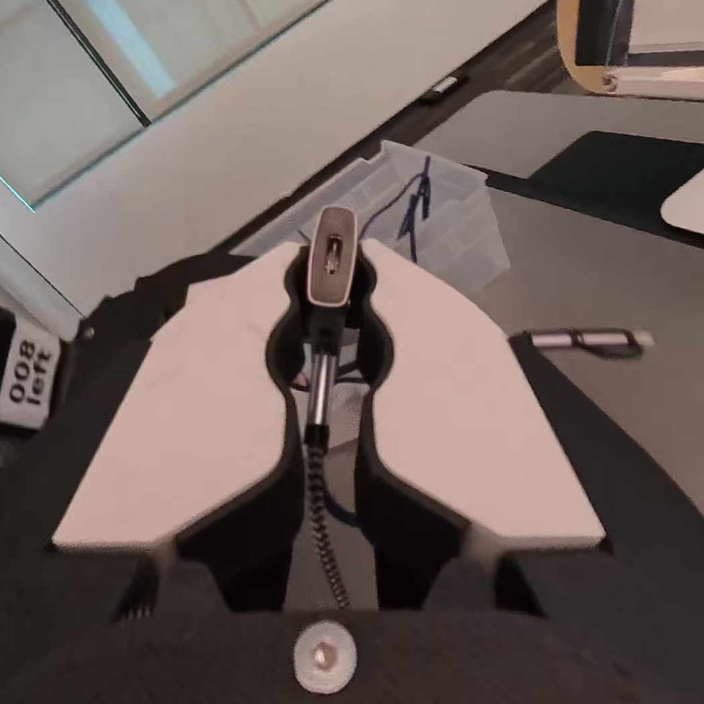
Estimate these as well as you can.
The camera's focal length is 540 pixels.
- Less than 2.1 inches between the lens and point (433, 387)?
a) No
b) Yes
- a
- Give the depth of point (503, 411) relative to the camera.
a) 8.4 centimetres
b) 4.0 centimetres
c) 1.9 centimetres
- a
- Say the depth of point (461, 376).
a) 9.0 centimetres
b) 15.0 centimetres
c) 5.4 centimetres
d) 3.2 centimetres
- a
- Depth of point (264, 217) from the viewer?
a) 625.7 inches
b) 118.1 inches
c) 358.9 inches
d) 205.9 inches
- b
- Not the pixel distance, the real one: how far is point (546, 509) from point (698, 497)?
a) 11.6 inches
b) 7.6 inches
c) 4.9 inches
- a
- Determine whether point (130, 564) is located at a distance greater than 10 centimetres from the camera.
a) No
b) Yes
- a
